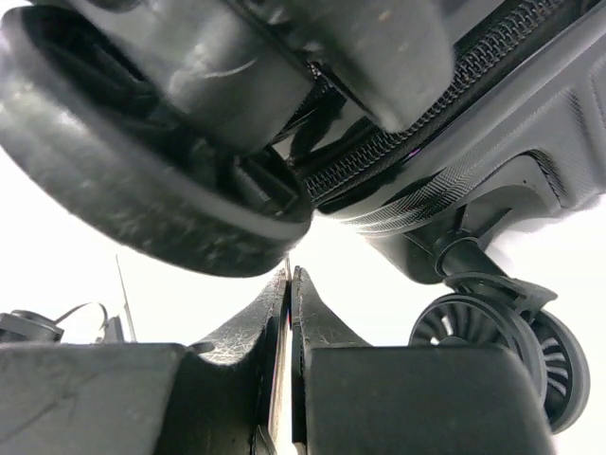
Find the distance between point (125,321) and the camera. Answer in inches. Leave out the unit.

19.2

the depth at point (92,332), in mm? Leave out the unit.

500

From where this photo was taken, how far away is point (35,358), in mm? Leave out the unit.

32

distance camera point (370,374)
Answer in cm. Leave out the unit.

3.1

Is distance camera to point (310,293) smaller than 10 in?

yes

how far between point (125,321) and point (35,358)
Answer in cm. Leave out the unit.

51.6

